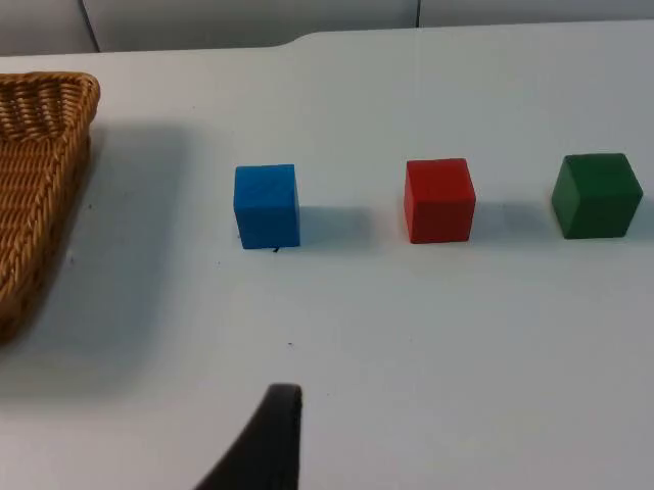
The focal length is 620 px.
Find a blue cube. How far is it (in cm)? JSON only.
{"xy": [267, 207], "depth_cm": 46.7}
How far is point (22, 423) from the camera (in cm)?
40.6
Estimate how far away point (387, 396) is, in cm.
41.0
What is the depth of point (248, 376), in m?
0.423
